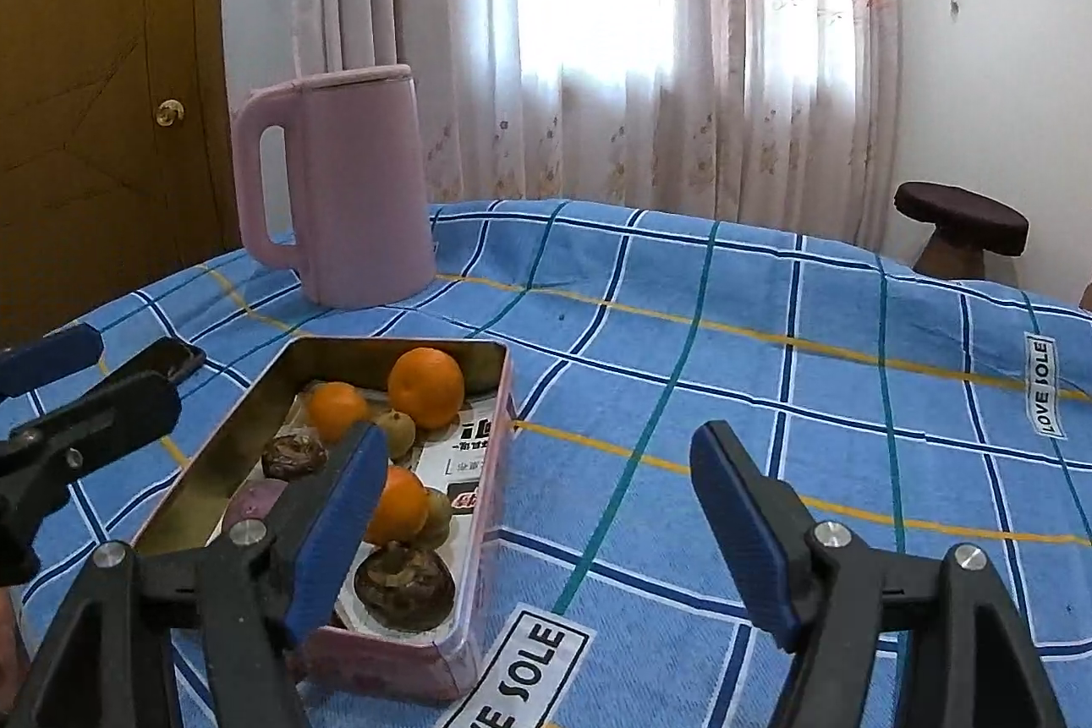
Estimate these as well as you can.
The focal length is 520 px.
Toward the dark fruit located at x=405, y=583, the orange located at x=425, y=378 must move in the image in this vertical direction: down.
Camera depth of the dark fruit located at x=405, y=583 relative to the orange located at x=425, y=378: closer.
